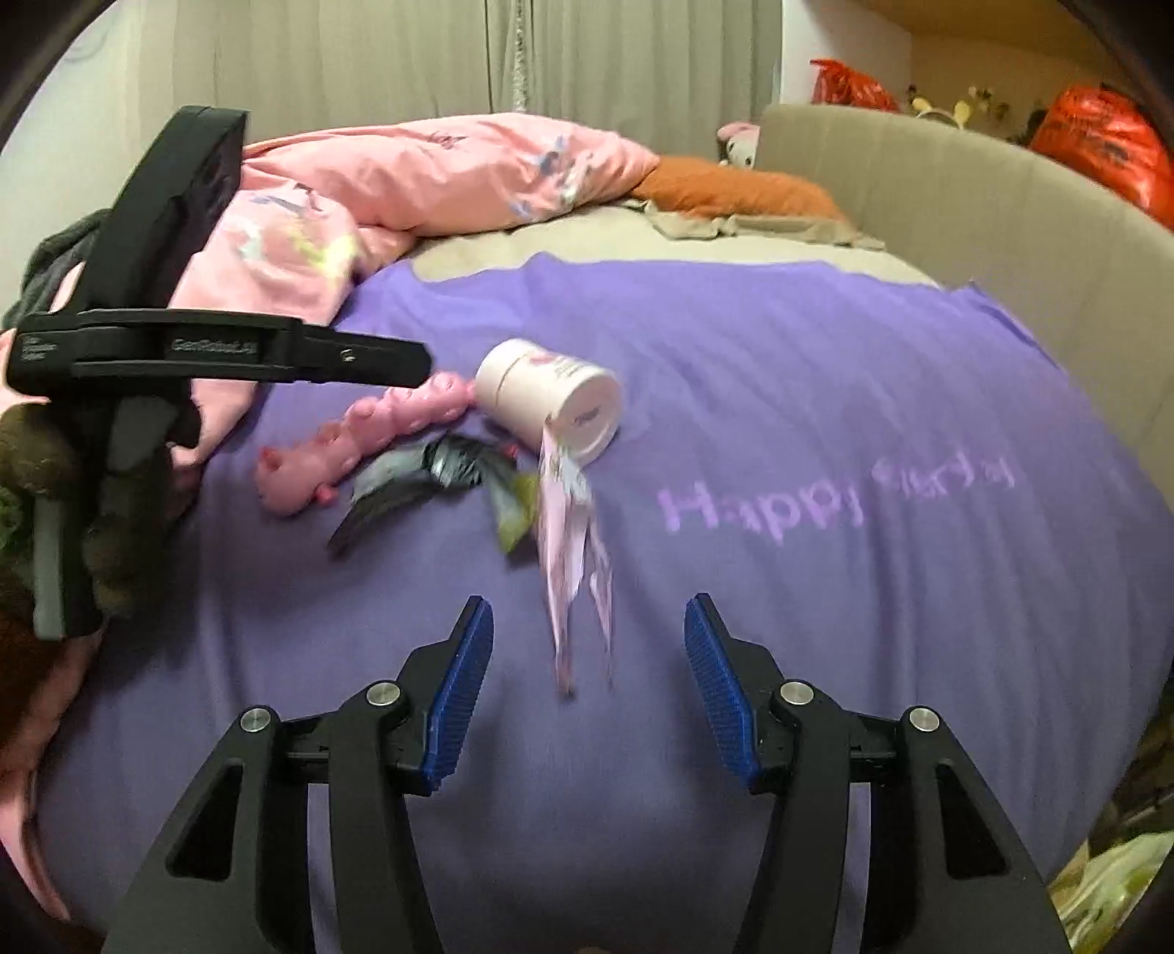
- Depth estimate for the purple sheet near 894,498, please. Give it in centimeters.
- ~19.7 cm
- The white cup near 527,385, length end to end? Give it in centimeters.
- ~8.1 cm
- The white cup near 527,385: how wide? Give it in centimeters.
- ~4.9 cm
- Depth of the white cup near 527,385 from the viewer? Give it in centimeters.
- ~21.7 cm
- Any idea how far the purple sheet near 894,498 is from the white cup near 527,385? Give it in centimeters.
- ~19.8 cm
